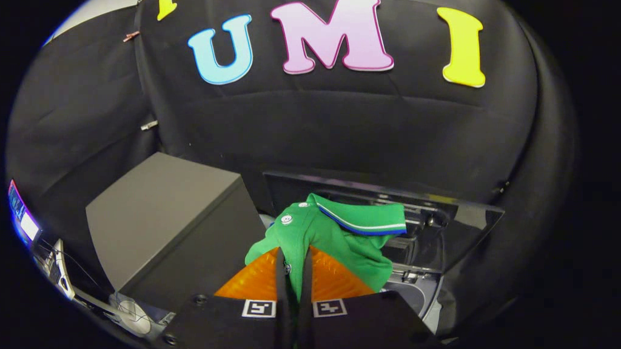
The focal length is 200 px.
Point to a green polo shirt.
=> <337, 236>
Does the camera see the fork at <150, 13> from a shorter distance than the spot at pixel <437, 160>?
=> Not in frame.
